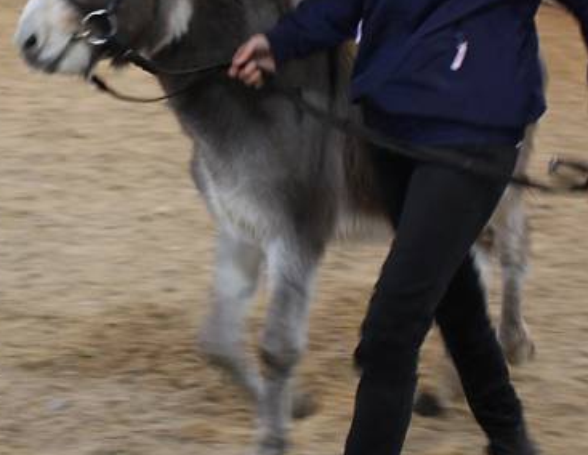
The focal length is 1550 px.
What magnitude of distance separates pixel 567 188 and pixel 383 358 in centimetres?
72

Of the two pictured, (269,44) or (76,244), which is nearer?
(269,44)

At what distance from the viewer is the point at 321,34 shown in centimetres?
389

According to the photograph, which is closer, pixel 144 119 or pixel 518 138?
pixel 518 138

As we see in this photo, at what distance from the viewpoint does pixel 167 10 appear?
13.6 ft

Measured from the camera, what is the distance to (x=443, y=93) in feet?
11.4

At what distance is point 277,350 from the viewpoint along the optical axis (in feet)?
14.3

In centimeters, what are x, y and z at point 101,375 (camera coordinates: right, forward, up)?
(-64, 528, -50)

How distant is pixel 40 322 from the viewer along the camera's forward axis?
575 centimetres

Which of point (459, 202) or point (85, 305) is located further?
point (85, 305)

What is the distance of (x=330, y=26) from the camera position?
3.88 meters

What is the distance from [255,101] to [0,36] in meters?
7.38

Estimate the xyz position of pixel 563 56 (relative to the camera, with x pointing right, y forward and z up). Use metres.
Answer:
(2.13, 12.11, 1.35)

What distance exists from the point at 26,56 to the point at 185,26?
1.55 ft

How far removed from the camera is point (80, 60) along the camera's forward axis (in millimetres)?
3983

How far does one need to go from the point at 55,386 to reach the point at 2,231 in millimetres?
1793

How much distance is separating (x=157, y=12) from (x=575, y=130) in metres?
5.70

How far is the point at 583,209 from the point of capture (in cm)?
782

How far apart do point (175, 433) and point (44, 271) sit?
1669 millimetres

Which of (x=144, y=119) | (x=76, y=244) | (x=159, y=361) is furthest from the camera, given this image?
(x=144, y=119)

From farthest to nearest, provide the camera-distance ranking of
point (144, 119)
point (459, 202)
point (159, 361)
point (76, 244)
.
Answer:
point (144, 119)
point (76, 244)
point (159, 361)
point (459, 202)

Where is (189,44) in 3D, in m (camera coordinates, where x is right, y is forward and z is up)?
(-0.29, 4.27, 0.51)

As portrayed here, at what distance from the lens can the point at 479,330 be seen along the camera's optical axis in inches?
156
